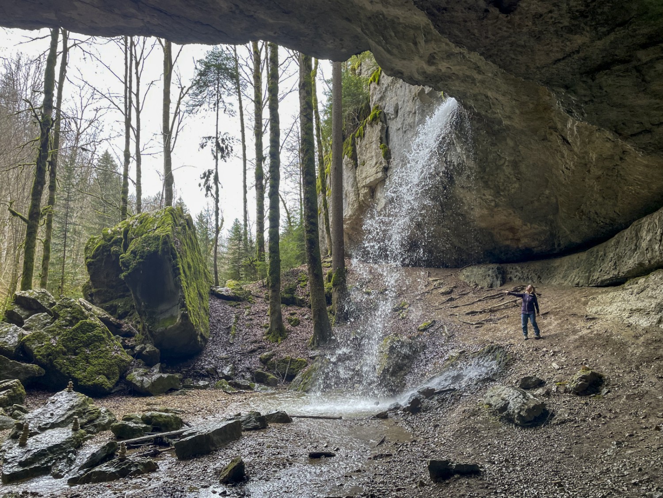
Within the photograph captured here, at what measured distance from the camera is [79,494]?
4.03m

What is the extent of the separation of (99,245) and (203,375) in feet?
20.1

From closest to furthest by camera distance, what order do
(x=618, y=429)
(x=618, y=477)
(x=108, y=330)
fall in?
(x=618, y=477), (x=618, y=429), (x=108, y=330)

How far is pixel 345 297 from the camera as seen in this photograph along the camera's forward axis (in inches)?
556

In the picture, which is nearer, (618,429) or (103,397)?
(618,429)

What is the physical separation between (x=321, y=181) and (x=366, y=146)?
13.2 ft

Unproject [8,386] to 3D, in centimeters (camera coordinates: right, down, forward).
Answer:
(-625, 265, 718)

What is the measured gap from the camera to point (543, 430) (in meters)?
5.01

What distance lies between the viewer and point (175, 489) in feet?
13.5

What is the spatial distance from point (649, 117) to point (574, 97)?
3.06 feet

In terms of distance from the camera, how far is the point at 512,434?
16.7 feet

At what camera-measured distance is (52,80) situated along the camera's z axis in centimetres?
1213

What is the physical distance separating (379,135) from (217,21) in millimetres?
10917

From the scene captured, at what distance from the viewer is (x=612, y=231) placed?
29.4 ft

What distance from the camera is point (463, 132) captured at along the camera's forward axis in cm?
1077

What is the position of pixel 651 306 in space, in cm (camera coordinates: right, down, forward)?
(588, 105, 682)

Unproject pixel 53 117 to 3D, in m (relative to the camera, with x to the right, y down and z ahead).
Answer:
(-10.64, -5.04, 14.22)

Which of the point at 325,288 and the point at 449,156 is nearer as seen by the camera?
the point at 449,156

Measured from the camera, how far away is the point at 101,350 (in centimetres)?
947

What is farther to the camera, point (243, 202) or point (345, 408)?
point (243, 202)

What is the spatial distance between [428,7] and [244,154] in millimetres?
20831

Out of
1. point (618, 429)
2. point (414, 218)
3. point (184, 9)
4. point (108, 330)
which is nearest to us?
point (618, 429)

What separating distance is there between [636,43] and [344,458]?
574 centimetres
